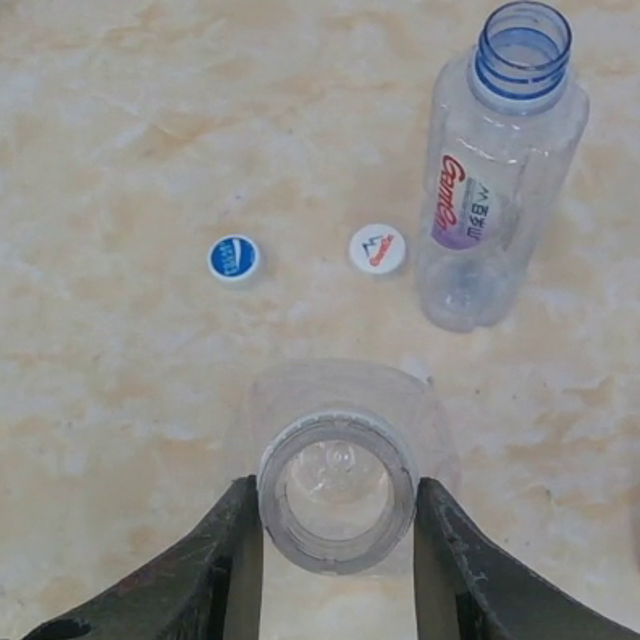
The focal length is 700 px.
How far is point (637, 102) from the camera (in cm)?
42.7
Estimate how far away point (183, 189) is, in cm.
41.5
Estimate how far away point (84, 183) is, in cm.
41.8
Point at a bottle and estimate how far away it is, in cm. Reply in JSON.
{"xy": [509, 101], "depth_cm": 22.8}
